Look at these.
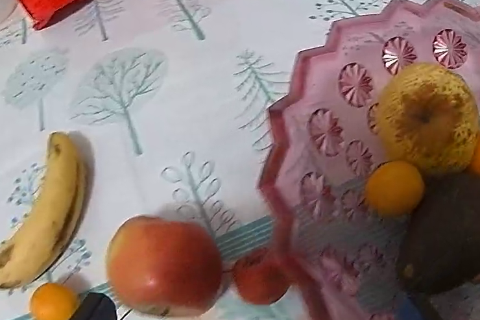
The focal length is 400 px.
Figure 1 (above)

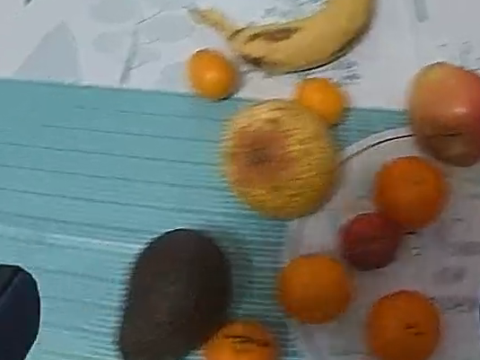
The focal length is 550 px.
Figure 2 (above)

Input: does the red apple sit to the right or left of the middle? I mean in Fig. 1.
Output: left
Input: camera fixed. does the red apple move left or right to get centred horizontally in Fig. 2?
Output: left
